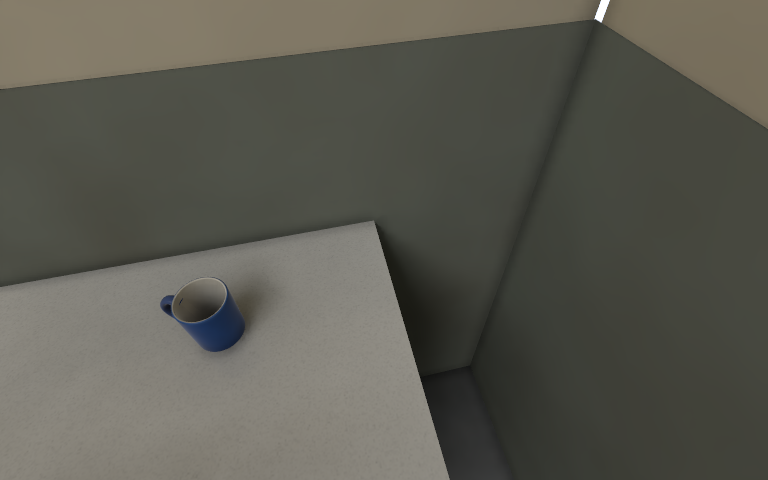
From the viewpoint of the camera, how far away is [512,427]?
1189 millimetres

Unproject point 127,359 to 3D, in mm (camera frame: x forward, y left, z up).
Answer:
(596, 397, -185)

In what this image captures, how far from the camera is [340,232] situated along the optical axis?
29.94 inches

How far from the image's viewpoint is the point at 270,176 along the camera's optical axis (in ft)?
2.115

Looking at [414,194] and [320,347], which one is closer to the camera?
[320,347]

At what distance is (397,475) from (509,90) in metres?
0.588

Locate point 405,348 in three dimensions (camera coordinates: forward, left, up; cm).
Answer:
(59.9, -3.3, -16.9)

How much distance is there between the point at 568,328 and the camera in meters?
0.786

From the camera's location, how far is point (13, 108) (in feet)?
1.584

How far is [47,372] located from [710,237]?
929mm

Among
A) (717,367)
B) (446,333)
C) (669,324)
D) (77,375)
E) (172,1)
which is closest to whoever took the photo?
(172,1)

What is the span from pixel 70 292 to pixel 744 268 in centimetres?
98.6

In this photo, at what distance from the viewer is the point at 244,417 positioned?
537mm

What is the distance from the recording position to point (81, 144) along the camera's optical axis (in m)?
0.535

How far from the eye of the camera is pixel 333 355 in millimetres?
594

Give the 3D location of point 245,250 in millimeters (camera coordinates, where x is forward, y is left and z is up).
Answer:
(735, 264, -20)

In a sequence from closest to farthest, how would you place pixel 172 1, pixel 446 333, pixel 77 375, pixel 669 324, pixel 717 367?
pixel 172 1 < pixel 717 367 < pixel 669 324 < pixel 77 375 < pixel 446 333

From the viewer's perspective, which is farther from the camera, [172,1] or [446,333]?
[446,333]

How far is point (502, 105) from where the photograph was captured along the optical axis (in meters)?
0.644

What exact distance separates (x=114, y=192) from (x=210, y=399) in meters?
0.352

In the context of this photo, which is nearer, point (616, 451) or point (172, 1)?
point (172, 1)

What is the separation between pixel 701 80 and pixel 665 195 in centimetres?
14.1

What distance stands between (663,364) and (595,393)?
0.208m
